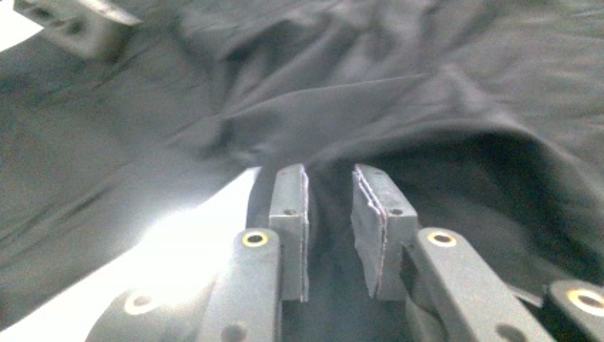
Input: What's the z-distance of the spot at pixel <284, 158> from the camera?
Options: 129 millimetres | 89 millimetres
Output: 129 millimetres
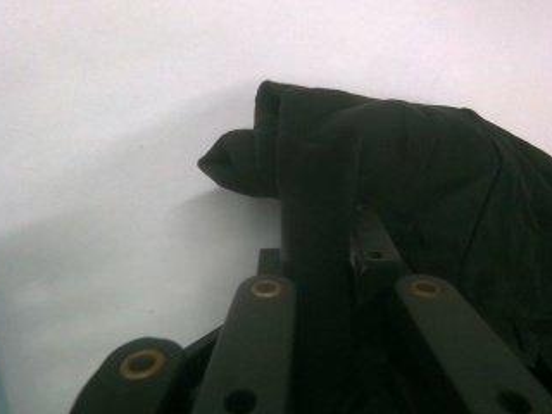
Input: What's the z-distance of the spot at pixel <54, 128> from the camera?
Options: 18 millimetres | 74 millimetres | 37 millimetres | 152 millimetres
Output: 152 millimetres
